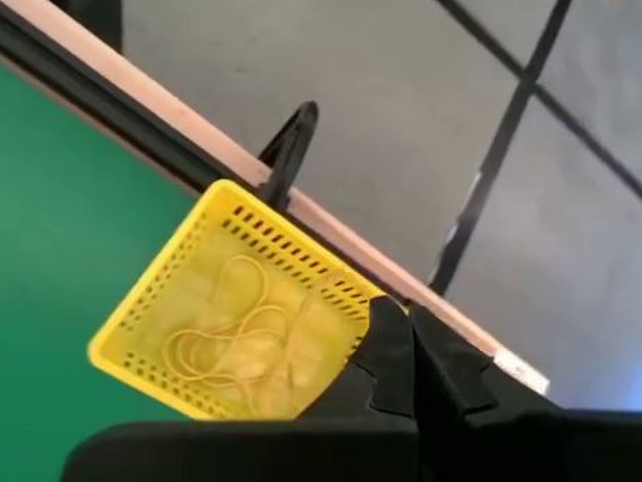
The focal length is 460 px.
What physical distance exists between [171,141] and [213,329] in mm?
119

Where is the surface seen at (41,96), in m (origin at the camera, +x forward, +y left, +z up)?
(0.282, 0.162, 0.084)

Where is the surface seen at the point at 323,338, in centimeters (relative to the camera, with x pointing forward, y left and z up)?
(31.6, -0.2, -6.7)

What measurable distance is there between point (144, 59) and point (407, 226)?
0.814 meters

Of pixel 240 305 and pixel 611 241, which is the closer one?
pixel 240 305

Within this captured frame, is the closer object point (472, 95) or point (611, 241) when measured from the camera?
point (472, 95)

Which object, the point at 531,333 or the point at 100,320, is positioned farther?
the point at 531,333

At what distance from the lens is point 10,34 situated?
0.274 metres

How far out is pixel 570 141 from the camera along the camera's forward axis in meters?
1.702

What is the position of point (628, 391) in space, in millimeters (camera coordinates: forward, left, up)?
(1588, -1146, -559)

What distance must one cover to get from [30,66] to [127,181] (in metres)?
0.081

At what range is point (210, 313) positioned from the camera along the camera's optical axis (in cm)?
29.2

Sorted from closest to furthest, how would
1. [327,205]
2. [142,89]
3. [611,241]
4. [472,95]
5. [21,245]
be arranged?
[21,245] < [142,89] < [327,205] < [472,95] < [611,241]

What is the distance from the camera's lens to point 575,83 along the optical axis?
5.815 ft

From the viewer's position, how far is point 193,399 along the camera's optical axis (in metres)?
0.248

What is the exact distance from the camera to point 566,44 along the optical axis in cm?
179.7

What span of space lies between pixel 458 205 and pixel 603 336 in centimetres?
77.2

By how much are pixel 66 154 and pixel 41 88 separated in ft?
0.137

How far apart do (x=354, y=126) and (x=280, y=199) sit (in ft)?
3.619

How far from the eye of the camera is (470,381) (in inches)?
2.65

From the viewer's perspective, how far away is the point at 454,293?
1365 mm

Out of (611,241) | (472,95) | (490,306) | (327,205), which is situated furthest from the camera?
(611,241)

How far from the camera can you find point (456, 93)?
1.519 metres
